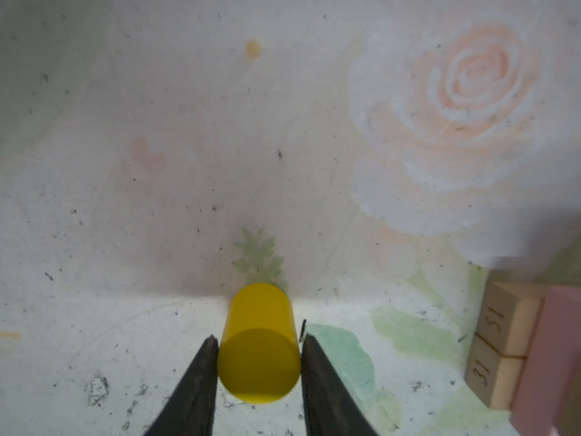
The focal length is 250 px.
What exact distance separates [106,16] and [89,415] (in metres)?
0.177

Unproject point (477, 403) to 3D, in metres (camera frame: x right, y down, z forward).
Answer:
(0.091, 0.085, 0.138)

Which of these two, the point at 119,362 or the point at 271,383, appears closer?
the point at 271,383

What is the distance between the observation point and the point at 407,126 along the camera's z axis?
0.347 ft

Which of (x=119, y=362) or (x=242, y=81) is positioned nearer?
(x=242, y=81)

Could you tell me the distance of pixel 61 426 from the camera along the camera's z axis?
122mm

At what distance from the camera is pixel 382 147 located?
0.350 ft

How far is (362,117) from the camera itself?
0.103 m

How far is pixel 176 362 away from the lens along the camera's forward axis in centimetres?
12.0

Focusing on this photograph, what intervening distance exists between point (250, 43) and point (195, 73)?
0.078ft

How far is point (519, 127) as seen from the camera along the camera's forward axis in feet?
0.362

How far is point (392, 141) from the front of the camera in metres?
0.107

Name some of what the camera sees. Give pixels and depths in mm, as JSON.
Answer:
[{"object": "worktop", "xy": [107, 227], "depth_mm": 102}, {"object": "yellow cylinder", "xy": [259, 354], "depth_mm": 86}]

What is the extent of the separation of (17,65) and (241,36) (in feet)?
0.297

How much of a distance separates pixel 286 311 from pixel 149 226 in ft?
0.224

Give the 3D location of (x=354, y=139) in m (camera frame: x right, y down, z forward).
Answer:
(0.025, -0.030, 0.105)

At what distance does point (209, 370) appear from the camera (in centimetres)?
7.7
